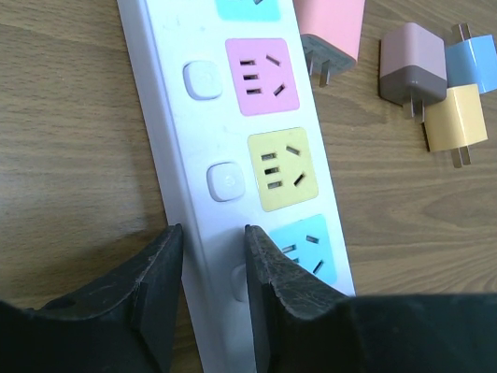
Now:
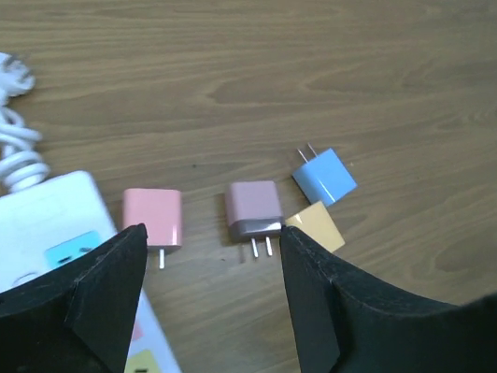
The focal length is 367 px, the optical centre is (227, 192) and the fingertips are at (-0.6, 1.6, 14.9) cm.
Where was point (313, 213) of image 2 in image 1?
[468, 95]
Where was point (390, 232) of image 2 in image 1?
out of view
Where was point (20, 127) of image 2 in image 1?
out of view
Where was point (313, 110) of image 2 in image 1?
out of view
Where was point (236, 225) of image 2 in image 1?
[403, 72]
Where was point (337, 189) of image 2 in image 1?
[490, 80]
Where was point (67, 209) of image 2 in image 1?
out of view
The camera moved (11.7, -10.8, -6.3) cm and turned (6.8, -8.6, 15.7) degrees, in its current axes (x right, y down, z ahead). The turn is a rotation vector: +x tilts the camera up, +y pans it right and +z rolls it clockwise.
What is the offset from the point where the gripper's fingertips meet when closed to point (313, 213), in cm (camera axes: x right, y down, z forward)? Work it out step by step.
In image 1: (468, 95)
Lens distortion: small
Corrected for the turn = (468, 95) rotated by (-6.8, 8.6, -15.7) degrees = (510, 59)
Disparity in x = 510 - 313 = 197 px
Pixels from centre = 510 - 227 = 283 px
Depth = (focal length * move right - pixels from centre * move ahead) / disparity = (367 * 11.7 - 283 * (-6.3)) / 197 = (4293.9 - (-1782.9)) / 197 = 6076.8 / 197 = 30.8 cm
Right of the camera = (x - centre x) * depth / focal length = (313 - 227) * 30.8 / 367 = 7.2 cm
Down from the camera = (y - centre y) * depth / focal length = (213 - 192) * 30.8 / 367 = 1.8 cm
Offset = (right, down, depth) - fingertips = (7.2, 1.8, 30.8) - (-0.6, 1.6, 14.9) = (7.8, 0.2, 15.9) cm
Would the fingertips close on that exact spot? no
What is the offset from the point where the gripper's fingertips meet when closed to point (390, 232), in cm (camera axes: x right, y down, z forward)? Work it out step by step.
In image 1: out of view, so can't triangulate
Depth by eye ~ 35.5 cm
Right of the camera = (x - centre x) * depth / focal length = (390 - 227) * 35.5 / 367 = 15.8 cm
Down from the camera = (y - centre y) * depth / focal length = (232 - 192) * 35.5 / 367 = 3.9 cm
Offset = (right, down, depth) - fingertips = (15.8, 3.9, 35.5) - (-0.6, 1.6, 14.9) = (16.4, 2.3, 20.6) cm
Would the fingertips close on that exact spot? no
